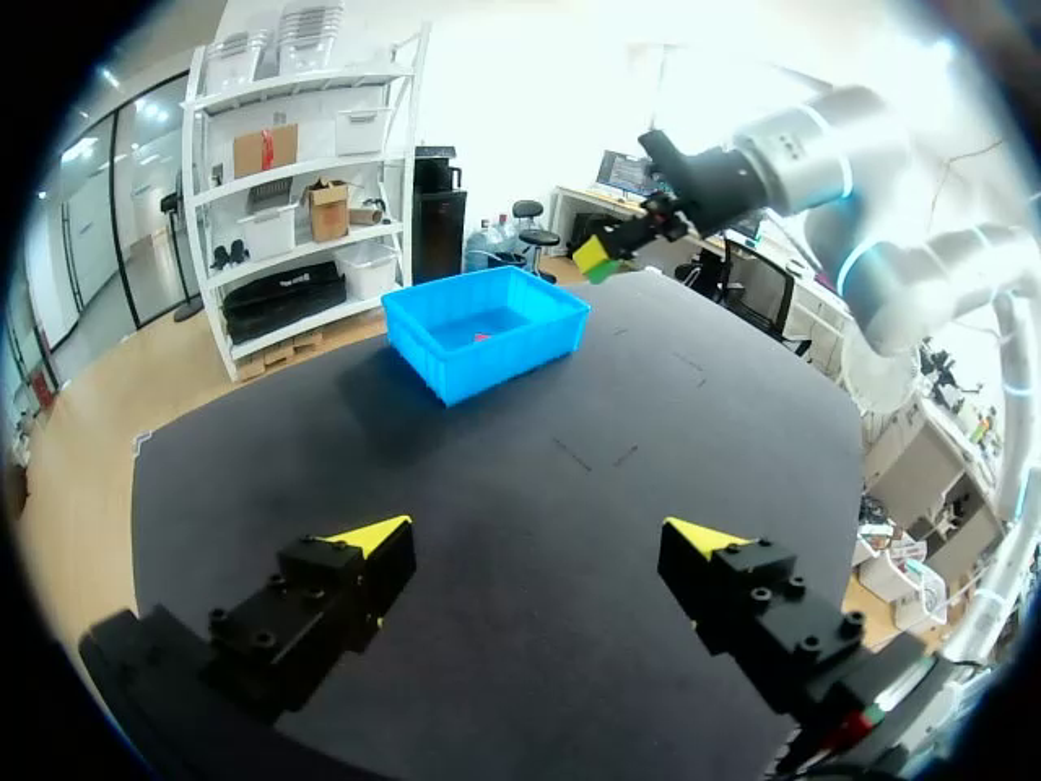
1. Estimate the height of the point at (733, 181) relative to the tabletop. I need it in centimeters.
28.1 cm.
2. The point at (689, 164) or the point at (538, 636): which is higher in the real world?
The point at (689, 164).
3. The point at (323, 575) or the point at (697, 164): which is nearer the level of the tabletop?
The point at (323, 575).
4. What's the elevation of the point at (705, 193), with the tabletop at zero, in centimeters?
26.1 cm.
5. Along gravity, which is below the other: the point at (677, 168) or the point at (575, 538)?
The point at (575, 538).
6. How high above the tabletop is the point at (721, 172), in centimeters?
28.4 cm.
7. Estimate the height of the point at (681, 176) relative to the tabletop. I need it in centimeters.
26.8 cm.
